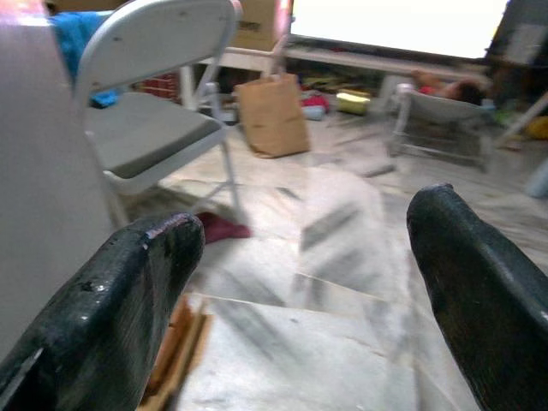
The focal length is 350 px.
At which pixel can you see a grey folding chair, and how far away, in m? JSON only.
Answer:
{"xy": [145, 128], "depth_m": 0.910}

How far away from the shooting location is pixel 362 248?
118.1cm

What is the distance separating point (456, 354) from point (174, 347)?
82.3 centimetres

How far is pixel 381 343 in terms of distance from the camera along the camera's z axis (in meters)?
0.917

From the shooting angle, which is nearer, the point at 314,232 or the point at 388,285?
the point at 388,285

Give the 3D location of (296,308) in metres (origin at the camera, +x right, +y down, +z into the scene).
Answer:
(0.067, 0.299, 0.978)

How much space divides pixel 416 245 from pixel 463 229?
0.022m

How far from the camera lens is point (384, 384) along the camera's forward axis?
84.0 centimetres

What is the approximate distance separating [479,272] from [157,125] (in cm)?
95.8

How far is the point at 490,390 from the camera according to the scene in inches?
2.68

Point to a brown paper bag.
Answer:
[271,116]

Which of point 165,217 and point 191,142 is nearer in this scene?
point 165,217

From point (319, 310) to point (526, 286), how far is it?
967 millimetres

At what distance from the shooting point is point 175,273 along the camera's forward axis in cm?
8.6

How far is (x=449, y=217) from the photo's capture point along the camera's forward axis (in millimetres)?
81

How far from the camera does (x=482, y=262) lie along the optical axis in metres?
0.068

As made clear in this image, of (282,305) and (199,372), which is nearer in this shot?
(199,372)

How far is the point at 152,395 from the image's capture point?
0.762m

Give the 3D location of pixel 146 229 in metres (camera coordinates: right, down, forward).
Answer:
(-0.027, 0.006, 0.074)
